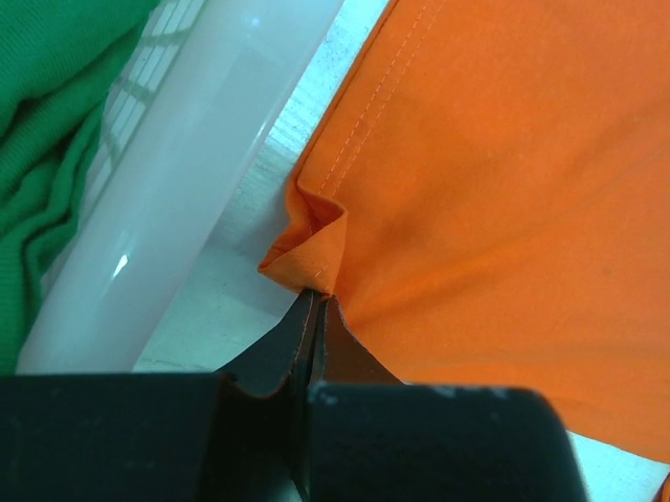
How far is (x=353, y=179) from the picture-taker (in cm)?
16.9

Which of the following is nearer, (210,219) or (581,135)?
(210,219)

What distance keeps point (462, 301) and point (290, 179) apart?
0.103 m

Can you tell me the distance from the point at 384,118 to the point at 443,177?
0.037 meters

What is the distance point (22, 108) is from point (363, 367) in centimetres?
8.0

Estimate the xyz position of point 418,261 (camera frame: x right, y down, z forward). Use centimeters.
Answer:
(3.9, 0.3, 18.9)

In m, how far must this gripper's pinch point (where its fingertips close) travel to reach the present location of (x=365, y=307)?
0.040

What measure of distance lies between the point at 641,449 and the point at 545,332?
14.9 cm

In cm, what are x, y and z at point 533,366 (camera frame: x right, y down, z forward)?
(11.3, 6.2, 22.9)

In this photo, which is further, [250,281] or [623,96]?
[623,96]

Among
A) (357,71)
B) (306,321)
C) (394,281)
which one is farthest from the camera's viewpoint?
(394,281)

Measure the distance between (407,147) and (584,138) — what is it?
0.094 m

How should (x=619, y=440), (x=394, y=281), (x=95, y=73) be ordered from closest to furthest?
1. (x=95, y=73)
2. (x=394, y=281)
3. (x=619, y=440)

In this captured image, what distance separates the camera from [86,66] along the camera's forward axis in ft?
0.271

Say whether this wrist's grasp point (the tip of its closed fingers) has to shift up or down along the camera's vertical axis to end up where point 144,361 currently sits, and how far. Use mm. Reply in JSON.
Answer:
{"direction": "down", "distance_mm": 26}

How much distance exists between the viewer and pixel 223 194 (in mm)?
56

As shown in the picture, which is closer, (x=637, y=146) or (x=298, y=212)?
(x=298, y=212)

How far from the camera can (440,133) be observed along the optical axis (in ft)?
0.570

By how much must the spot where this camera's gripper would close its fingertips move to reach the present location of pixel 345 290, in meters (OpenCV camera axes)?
(0.011, -0.002, 0.031)

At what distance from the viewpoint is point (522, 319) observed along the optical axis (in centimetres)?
21.8

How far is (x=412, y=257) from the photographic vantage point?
18.7 centimetres

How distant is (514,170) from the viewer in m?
0.189

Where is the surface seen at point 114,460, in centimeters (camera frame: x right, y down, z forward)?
(-1.6, 1.5, 2.9)

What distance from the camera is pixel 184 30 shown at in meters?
0.062

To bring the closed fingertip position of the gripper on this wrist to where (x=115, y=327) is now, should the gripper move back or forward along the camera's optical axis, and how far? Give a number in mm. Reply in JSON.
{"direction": "back", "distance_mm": 94}

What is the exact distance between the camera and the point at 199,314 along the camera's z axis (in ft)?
0.548

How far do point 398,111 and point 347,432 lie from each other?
15.6 cm
